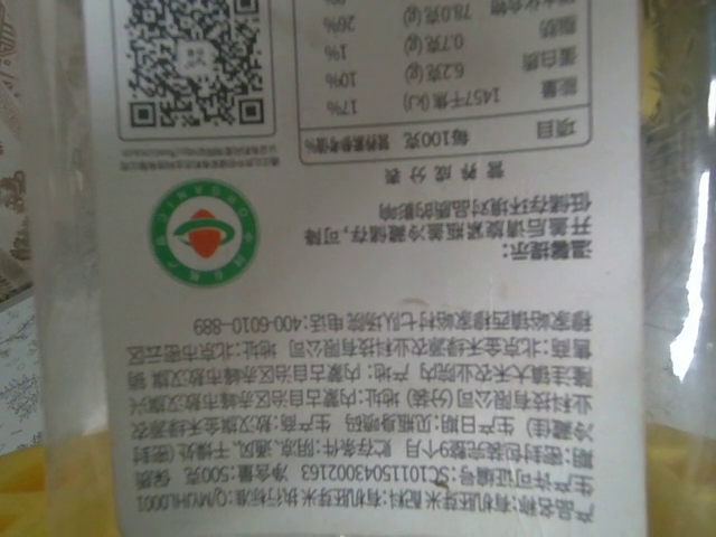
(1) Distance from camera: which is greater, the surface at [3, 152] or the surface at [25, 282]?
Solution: The surface at [25, 282]
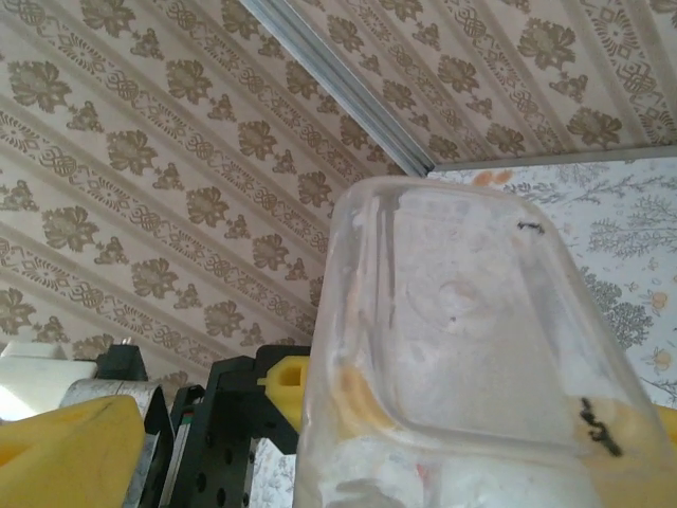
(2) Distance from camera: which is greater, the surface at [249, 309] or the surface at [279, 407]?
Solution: The surface at [249, 309]
